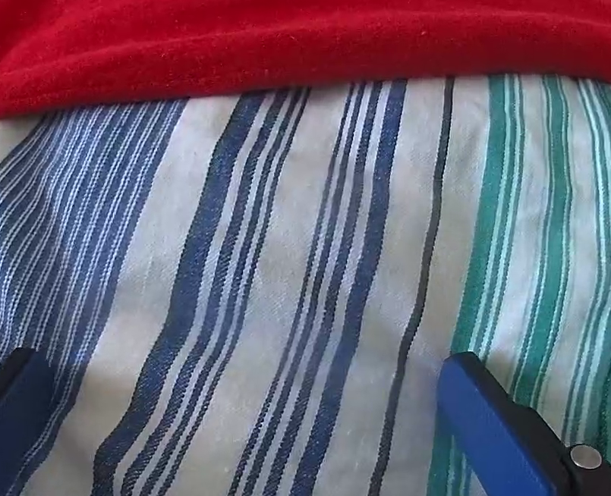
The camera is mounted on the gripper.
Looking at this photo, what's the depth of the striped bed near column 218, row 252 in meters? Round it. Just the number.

0.10

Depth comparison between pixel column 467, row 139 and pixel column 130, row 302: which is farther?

pixel column 467, row 139

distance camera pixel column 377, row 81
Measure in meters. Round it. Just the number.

0.13

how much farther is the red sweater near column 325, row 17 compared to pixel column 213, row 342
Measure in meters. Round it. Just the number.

0.03

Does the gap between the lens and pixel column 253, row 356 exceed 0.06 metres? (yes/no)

yes

